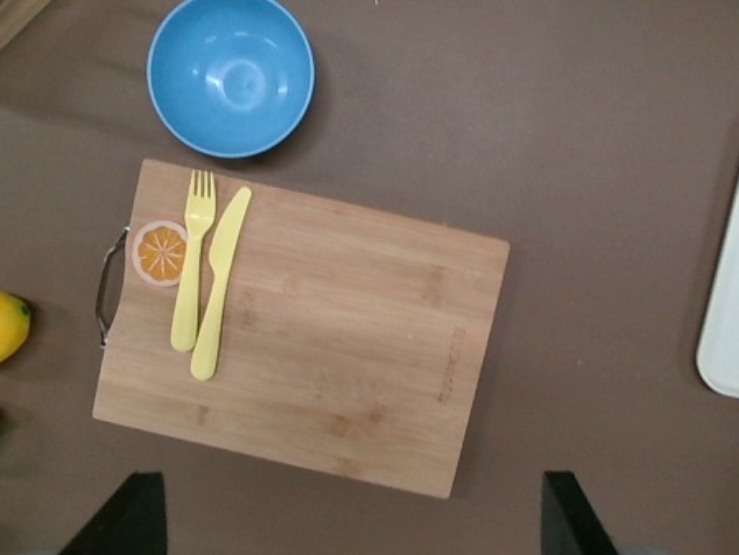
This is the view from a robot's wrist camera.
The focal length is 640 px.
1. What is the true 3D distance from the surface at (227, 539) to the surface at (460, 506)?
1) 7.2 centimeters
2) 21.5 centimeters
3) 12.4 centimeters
2) 21.5 centimeters
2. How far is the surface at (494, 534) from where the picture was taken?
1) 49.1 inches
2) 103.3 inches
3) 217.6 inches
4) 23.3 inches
4) 23.3 inches
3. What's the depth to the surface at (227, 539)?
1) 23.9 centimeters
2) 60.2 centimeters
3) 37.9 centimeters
2) 60.2 centimeters
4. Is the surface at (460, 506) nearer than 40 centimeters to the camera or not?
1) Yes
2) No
2) No
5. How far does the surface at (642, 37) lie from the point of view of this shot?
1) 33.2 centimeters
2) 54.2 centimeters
2) 54.2 centimeters
